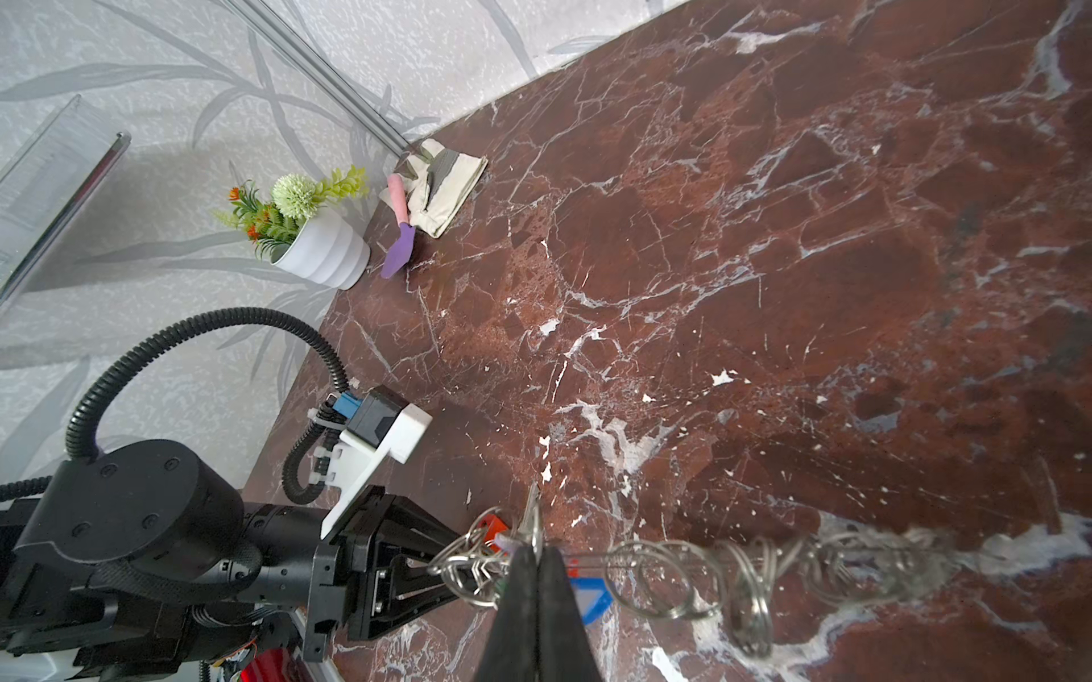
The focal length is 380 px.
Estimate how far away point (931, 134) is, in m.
0.228
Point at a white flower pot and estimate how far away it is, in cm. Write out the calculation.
Pixel: (327, 254)
Opposite edges: (308, 279), (351, 228)
Apparent span = √((351 − 308)² + (279 − 228)²) = 67 px
Real span ≈ 10.8 cm
Distance = focal length × real span / apparent span = 380 × 10.8 / 67 = 61.3 cm
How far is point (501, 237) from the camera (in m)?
0.462
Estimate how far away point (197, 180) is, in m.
0.637
